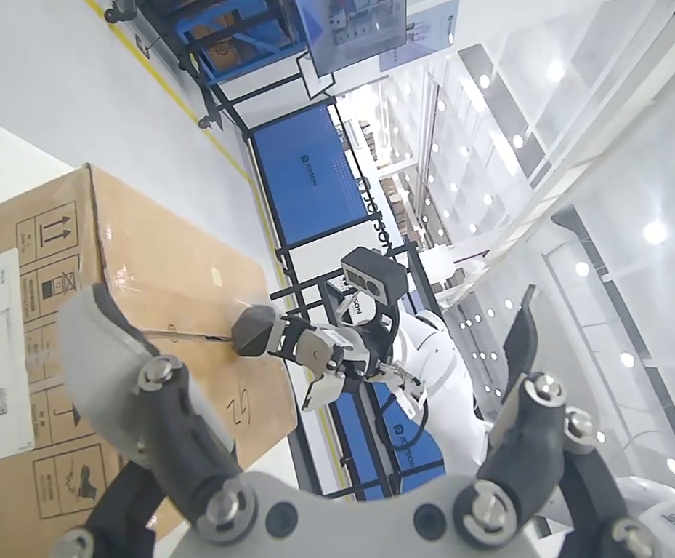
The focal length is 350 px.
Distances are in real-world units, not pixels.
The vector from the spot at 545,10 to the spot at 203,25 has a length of 3.40 meters.
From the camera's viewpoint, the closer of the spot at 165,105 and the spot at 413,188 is the spot at 165,105.
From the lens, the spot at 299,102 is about 3.60 meters away.
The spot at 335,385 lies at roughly 0.34 meters from the camera.
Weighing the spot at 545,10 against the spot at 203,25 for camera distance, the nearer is the spot at 203,25.
